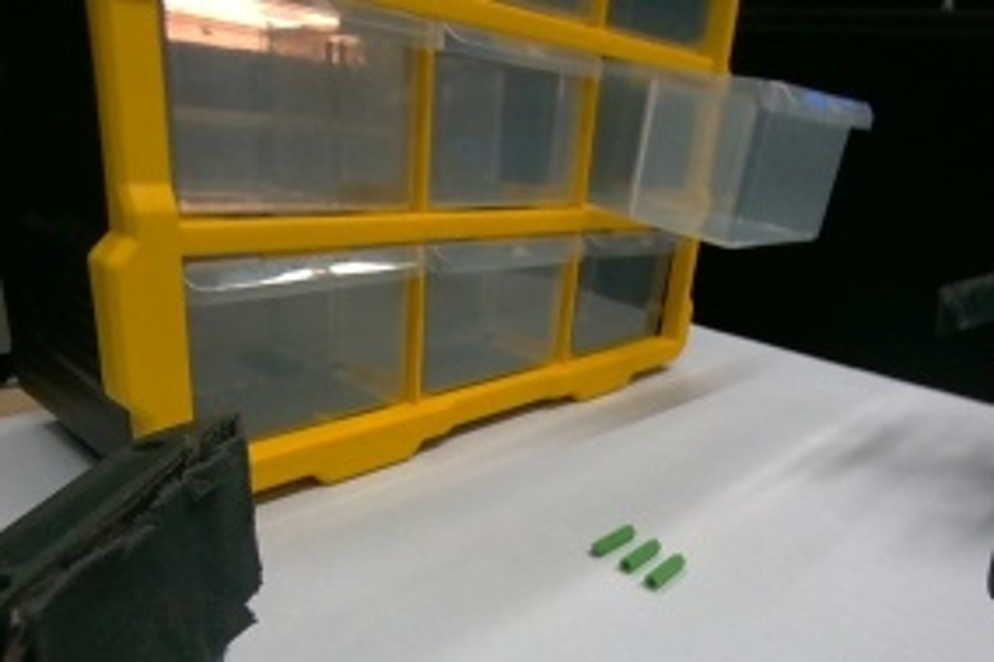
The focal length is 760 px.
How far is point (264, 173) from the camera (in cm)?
29.6
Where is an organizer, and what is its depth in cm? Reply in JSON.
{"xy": [348, 253], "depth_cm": 32.7}
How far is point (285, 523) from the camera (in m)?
0.318
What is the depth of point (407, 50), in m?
0.327
